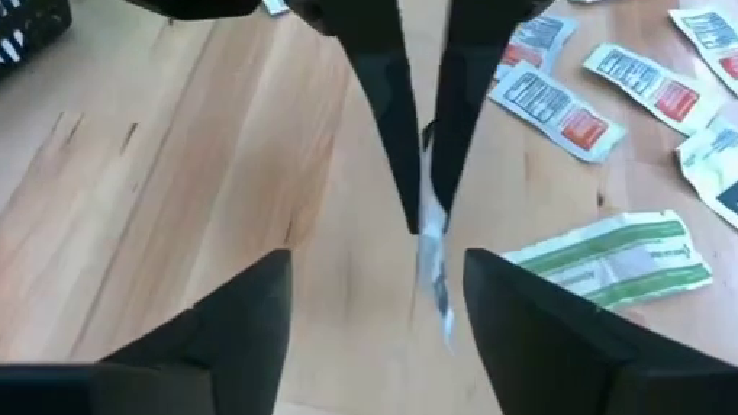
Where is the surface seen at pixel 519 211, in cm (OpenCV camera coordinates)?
(6.5, 0.1, 20.9)

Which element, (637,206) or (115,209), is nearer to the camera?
(115,209)

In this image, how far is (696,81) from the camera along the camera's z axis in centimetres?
24.8

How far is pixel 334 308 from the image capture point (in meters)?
0.18

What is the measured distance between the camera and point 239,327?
0.223 feet

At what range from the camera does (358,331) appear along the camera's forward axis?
0.589ft

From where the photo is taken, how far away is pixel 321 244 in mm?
194

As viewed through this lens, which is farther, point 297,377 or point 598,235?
point 598,235

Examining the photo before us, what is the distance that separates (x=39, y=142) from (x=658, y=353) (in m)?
0.24

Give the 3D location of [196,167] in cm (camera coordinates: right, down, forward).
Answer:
(-7.8, -1.8, 20.6)

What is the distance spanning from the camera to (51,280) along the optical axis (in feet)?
0.58

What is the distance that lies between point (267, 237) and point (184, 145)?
2.42 inches

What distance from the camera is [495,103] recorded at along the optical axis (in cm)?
23.6

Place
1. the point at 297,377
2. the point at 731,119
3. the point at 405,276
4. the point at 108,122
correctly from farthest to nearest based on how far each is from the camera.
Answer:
1. the point at 731,119
2. the point at 108,122
3. the point at 405,276
4. the point at 297,377

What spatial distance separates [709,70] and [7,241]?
34.8 cm

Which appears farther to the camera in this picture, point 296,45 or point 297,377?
point 296,45

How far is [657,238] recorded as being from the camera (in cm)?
20.5

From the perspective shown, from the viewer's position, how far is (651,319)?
19.1cm

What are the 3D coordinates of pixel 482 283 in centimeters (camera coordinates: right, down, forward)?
(2.3, 1.5, 9.7)

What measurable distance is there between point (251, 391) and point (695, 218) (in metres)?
0.21

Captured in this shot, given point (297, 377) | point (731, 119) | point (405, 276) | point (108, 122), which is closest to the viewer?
point (297, 377)

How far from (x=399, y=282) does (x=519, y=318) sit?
10.8 cm

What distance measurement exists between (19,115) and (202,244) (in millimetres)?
117
